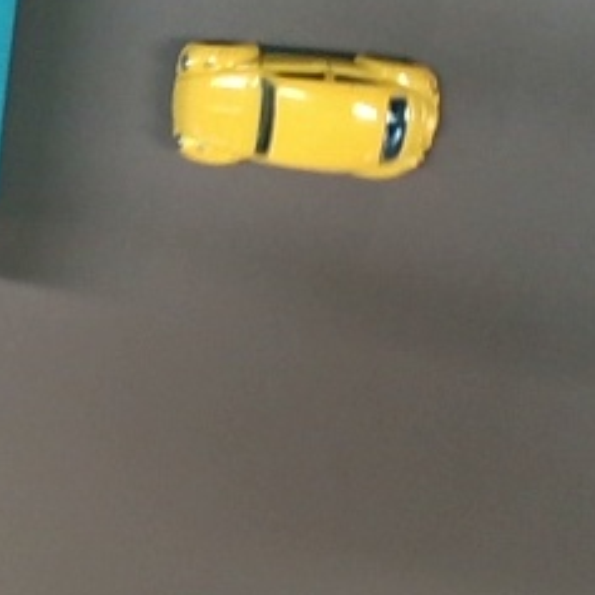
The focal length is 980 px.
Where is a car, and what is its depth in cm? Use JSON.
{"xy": [310, 109], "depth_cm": 37.1}
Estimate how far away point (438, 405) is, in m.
0.455
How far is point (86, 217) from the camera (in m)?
0.423
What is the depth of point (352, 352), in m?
0.445
